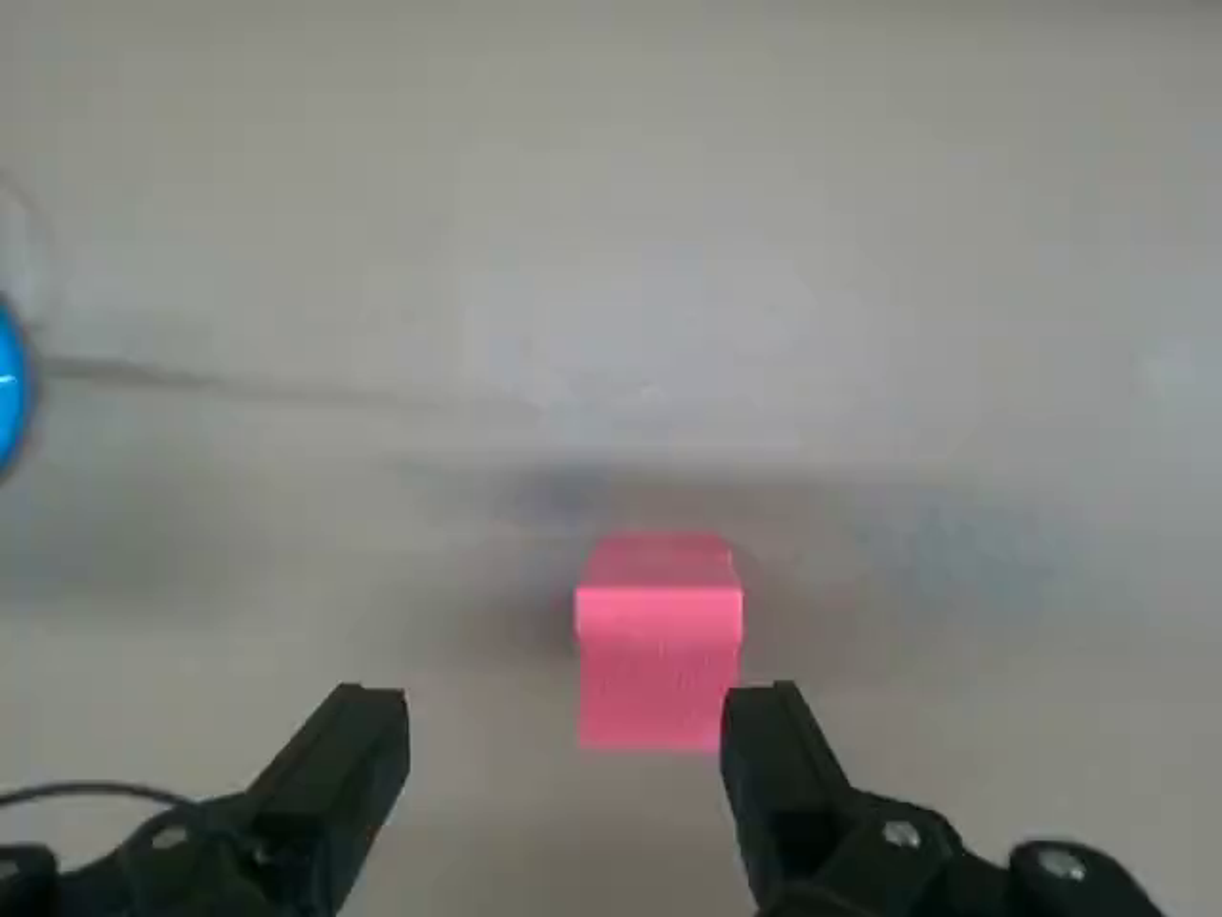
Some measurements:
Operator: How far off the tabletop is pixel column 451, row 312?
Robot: 0.0 inches.
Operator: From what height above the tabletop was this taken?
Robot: 14.9 inches.
